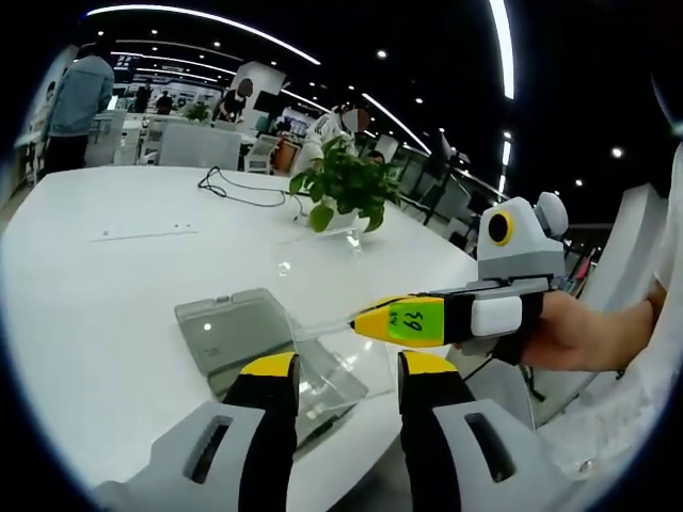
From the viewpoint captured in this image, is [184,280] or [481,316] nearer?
[481,316]

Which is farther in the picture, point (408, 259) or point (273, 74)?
point (273, 74)

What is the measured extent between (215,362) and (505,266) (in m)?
0.305

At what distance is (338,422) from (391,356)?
17.6 centimetres

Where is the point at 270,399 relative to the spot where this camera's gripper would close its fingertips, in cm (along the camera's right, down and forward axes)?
(-3.0, -0.7, -5.1)

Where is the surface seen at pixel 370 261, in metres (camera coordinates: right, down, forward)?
(0.077, 0.022, 0.703)

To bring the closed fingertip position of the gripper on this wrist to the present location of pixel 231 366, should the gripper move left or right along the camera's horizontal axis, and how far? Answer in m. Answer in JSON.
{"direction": "left", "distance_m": 0.132}

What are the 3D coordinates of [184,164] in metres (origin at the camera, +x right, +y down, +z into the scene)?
(-0.779, -0.434, 0.810)

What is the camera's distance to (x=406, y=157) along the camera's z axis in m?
4.804

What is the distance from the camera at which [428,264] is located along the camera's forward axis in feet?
3.098

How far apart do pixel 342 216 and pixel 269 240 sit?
24.7 centimetres

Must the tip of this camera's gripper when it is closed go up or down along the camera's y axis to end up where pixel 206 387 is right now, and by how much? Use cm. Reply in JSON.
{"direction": "down", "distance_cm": 10.0}

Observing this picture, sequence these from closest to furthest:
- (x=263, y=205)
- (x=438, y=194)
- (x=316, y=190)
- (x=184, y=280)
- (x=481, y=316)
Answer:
1. (x=481, y=316)
2. (x=184, y=280)
3. (x=316, y=190)
4. (x=263, y=205)
5. (x=438, y=194)

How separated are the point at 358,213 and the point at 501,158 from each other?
4.863m

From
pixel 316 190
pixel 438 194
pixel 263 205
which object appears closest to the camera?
pixel 316 190

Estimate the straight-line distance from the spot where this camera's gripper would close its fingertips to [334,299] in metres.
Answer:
0.040

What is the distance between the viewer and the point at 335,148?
669 millimetres

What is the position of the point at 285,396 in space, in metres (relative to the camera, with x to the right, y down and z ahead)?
(-0.022, 0.051, 0.068)

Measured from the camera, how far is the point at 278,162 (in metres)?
4.165

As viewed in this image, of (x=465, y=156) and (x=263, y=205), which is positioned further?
(x=465, y=156)

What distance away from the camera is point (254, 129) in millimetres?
3064

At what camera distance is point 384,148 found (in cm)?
488.8

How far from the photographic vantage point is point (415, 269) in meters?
0.815

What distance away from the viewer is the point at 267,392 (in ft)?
0.225

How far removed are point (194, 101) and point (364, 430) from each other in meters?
6.186

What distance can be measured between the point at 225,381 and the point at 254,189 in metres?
0.826

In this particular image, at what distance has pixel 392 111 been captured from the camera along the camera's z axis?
14.315 ft
